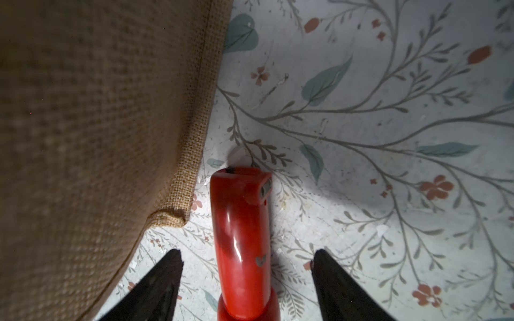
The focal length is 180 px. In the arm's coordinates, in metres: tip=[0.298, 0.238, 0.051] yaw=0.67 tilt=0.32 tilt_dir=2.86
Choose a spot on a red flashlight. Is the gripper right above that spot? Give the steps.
Red flashlight: at (240, 235)
Where the gripper would land: (252, 250)
Offset right in the image ≈ -0.007 m
Offset up in the image ≈ 0.009 m
Image right, in the arm's axes = (cos(yaw), sin(yaw)) = (cos(0.67), sin(0.67)) = (0.784, 0.621)
Image up, in the arm's axes = (-sin(yaw), cos(yaw)) = (-0.621, 0.784)
Move = offset right × image right + offset up × image up = -0.007 × (0.784, 0.621) + 0.009 × (-0.621, 0.784) = (-0.011, 0.003) m
Target = tip + move = (0.298, 0.238) + (-0.011, 0.003) = (0.287, 0.241) m
Distance to move = √((-0.011)² + 0.003²) = 0.011 m
Lined up (within 0.02 m)? 0.011 < 0.02, so yes
